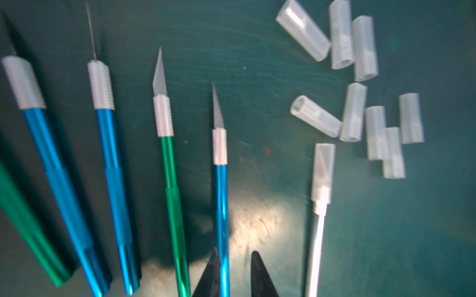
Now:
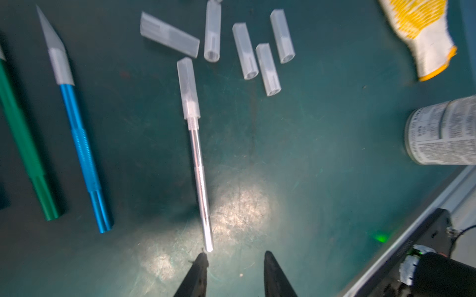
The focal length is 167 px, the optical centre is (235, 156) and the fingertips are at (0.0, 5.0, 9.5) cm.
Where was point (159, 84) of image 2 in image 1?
[295, 163]
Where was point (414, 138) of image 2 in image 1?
out of view
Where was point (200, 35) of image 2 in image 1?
[339, 115]
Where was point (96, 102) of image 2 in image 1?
[239, 180]
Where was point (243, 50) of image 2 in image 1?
[376, 133]
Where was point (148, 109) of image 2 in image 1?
[280, 187]
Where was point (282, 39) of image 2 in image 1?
[412, 124]
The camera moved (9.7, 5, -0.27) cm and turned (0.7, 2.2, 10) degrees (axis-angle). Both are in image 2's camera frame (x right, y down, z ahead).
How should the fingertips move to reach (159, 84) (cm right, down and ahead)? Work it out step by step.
Same point in image 1: (295, 163)
Lens distortion: small
With the camera's turn undone = (295, 163) rotated by (-0.7, -2.2, -10) degrees = (288, 155)
Parallax in x = 288 − 159 = 129 px
Pixels from centre = 288 − 235 = 53 px
Depth = (focal length × move right − pixels from centre × move ahead) ÷ parallax = (167 × 9.7 − 53 × (-0.27)) ÷ 129 = (1619.9 − (-14.31)) ÷ 129 = 1634.21 ÷ 129 = 12.7 cm
Right of the camera ≈ -5.8 cm
Down from the camera ≈ -5.2 cm
From the fingertips = (right, down, depth) − fingertips = (-5.8, -5.2, 12.7) − (0.0, 5.0, 9.5) = (-5.8, -10.2, 3.2) cm
If I closed now, would that point be between the fingertips? no
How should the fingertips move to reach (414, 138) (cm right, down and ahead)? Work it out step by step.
Same point in image 1: out of view, so can't triangulate
Depth by eye ≈ 20.7 cm
Right of the camera = (x − centre x) × depth ÷ focal length = (414 − 235) × 20.7 ÷ 167 = 22.2 cm
Down from the camera = (y − centre y) × depth ÷ focal length = (138 − 156) × 20.7 ÷ 167 = -2.2 cm
From the fingertips = (right, down, depth) − fingertips = (22.2, -2.2, 20.7) − (0.0, 5.0, 9.5) = (22.2, -7.2, 11.2) cm
If I closed now, would that point be between the fingertips? no
